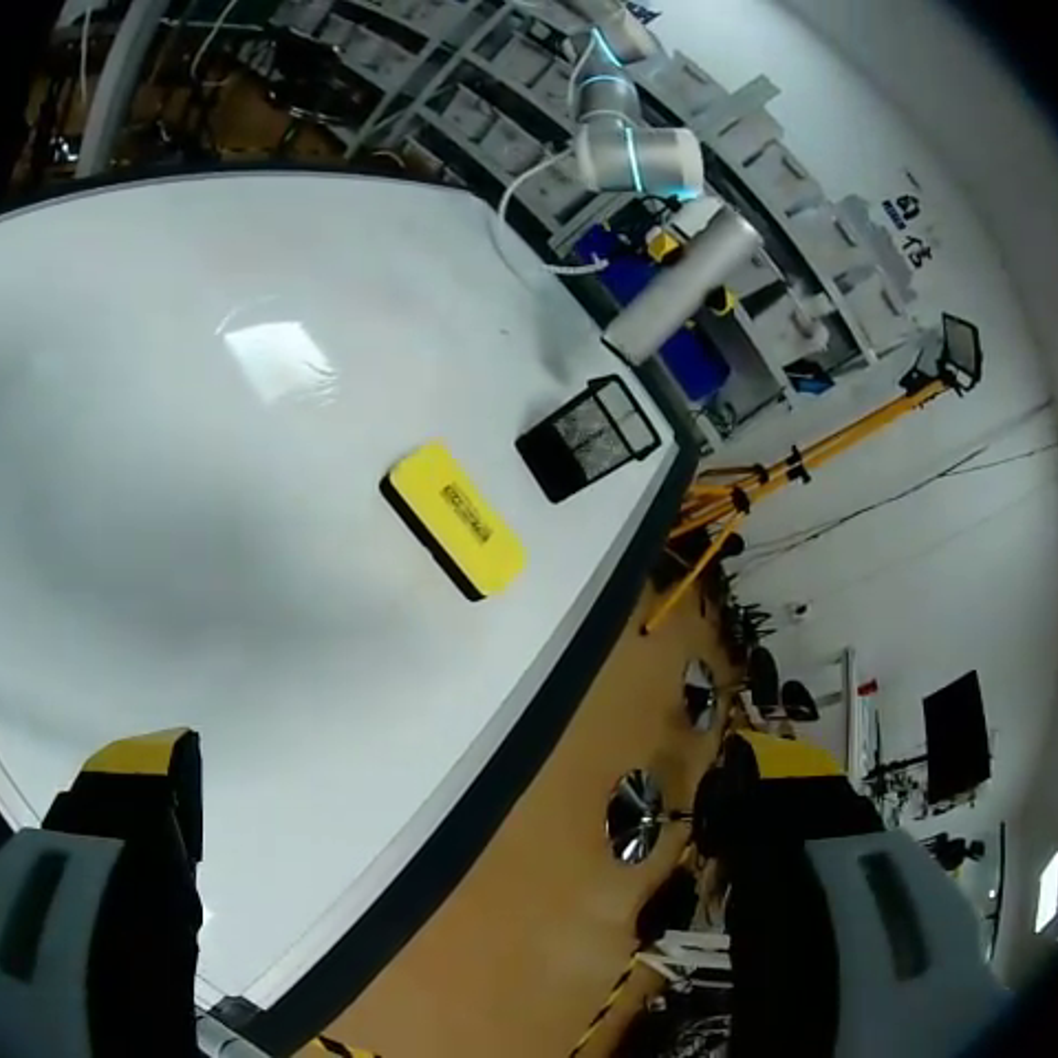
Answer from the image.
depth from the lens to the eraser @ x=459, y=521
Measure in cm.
It's roughly 31.2 cm from the lens.
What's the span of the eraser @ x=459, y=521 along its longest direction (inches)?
close to 4.5 in
